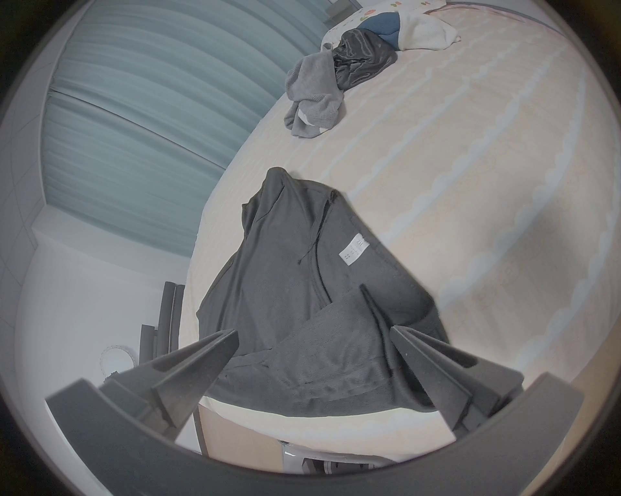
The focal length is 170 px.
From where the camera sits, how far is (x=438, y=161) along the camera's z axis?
134 mm

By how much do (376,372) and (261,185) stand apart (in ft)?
1.509

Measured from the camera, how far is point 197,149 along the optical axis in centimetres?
119.5

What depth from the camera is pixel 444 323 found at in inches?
3.93

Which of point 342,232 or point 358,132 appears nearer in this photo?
point 342,232

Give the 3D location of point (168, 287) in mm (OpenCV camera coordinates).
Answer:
(-1891, 531, 1793)

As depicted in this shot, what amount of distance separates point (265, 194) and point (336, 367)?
0.330m

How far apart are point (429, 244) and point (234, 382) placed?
37.1 cm

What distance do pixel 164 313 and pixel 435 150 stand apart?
8.531ft

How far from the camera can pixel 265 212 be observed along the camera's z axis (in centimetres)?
33.2

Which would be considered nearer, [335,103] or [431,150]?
[431,150]

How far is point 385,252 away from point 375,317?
0.198 ft

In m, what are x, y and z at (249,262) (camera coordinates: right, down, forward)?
(-0.120, 0.030, 0.324)

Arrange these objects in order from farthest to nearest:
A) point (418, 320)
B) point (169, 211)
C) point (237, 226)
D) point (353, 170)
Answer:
point (169, 211) → point (237, 226) → point (353, 170) → point (418, 320)

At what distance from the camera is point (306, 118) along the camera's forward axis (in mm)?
298

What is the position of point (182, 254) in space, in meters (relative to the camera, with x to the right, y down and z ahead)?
(-1.933, 0.108, 2.162)

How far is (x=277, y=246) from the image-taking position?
272 mm

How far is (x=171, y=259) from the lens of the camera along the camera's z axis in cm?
203.0

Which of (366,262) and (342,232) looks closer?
(366,262)

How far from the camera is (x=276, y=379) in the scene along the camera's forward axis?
18.2 centimetres

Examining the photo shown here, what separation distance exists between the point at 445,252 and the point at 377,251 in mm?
61

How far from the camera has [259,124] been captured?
91.4 centimetres

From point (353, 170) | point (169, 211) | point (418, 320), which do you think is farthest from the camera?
point (169, 211)
